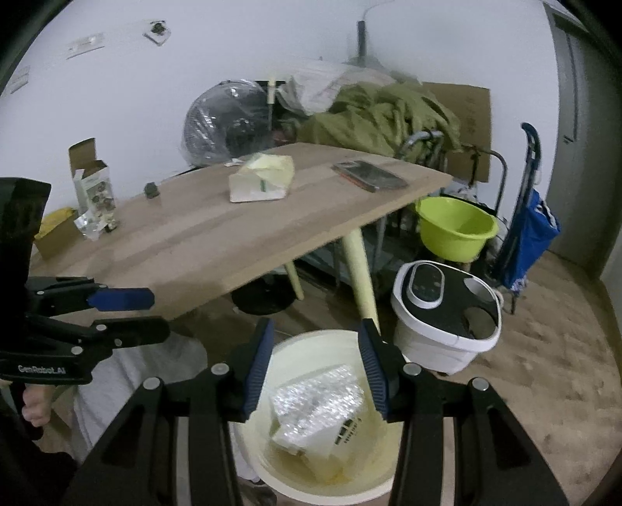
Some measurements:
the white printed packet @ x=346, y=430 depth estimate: 12in
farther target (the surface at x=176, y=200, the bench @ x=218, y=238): The surface at x=176, y=200
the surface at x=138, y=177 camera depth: 30in
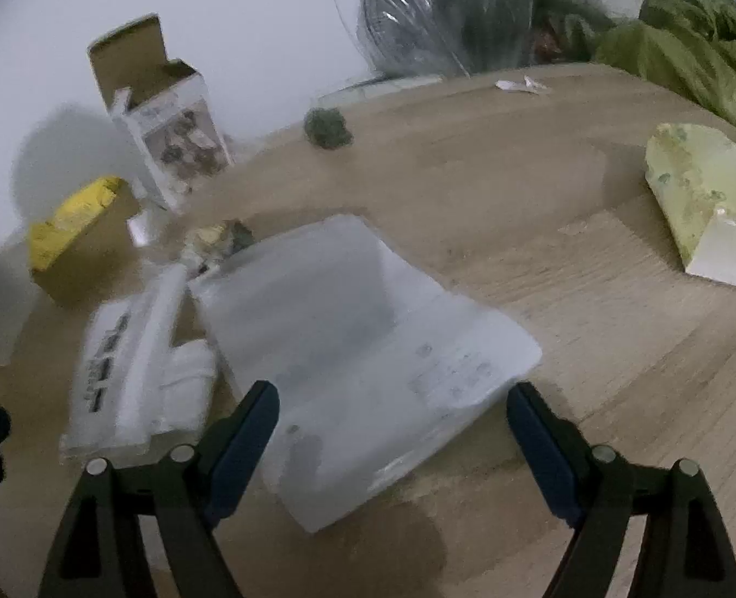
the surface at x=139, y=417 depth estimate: 5in
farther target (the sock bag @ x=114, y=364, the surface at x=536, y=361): The sock bag @ x=114, y=364
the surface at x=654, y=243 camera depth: 6in
